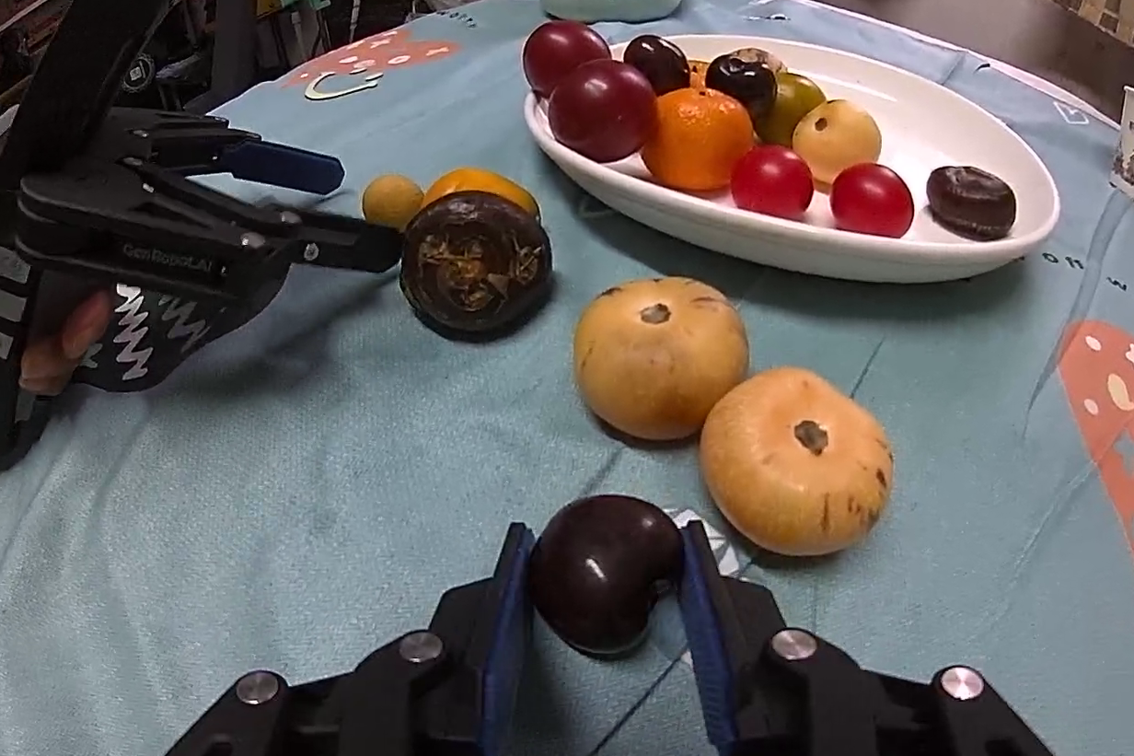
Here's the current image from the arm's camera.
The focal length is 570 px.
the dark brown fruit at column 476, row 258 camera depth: 16cm
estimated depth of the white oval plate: 26cm
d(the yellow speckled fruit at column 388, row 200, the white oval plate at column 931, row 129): 29cm
